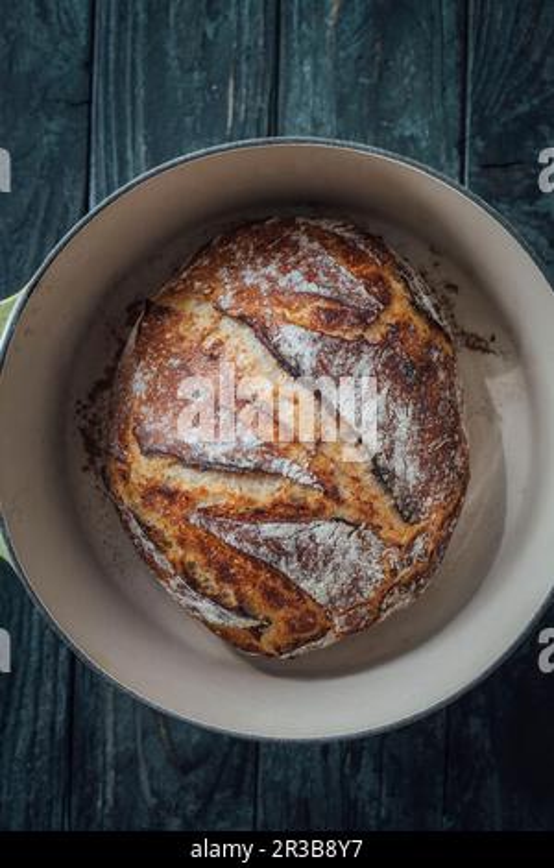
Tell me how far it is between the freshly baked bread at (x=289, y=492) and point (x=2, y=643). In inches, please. 8.1 inches.
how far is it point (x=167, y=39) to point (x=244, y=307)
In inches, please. 6.8 inches.
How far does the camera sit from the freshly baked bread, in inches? 28.7 inches.
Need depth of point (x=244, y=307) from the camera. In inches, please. 29.2 inches.
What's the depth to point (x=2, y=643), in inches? 33.3 inches.
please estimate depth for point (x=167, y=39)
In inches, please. 32.6 inches.
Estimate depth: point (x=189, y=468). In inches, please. 29.1 inches.
